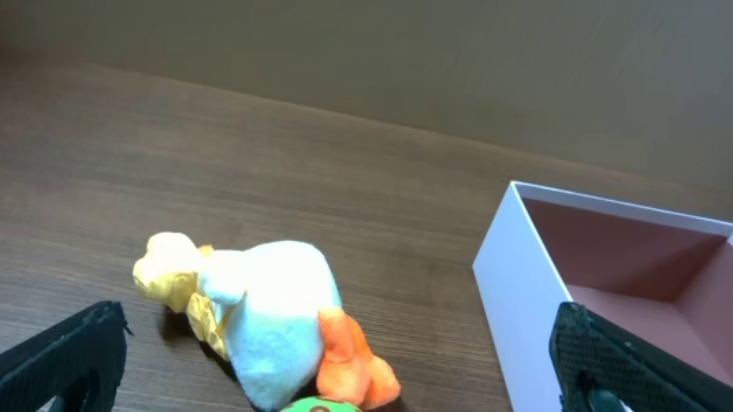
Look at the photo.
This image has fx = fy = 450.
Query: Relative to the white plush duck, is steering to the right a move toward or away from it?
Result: away from
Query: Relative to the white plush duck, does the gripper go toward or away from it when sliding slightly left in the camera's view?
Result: toward
